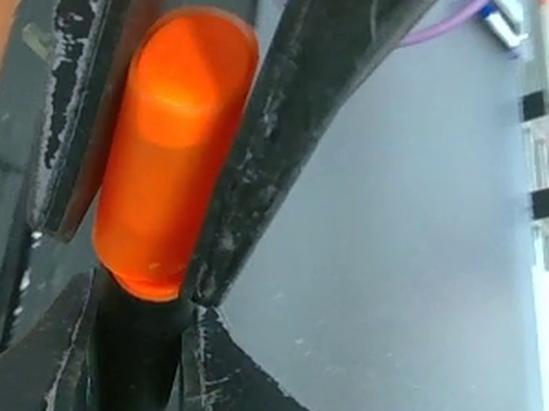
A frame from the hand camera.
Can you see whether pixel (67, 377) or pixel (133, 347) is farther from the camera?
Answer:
Pixel (133, 347).
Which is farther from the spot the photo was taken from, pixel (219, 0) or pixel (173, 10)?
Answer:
Pixel (219, 0).
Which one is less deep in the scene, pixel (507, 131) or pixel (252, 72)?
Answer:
Pixel (252, 72).
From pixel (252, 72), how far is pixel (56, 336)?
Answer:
Approx. 0.050 m.
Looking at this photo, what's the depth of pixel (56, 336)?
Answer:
Approx. 0.105 m.
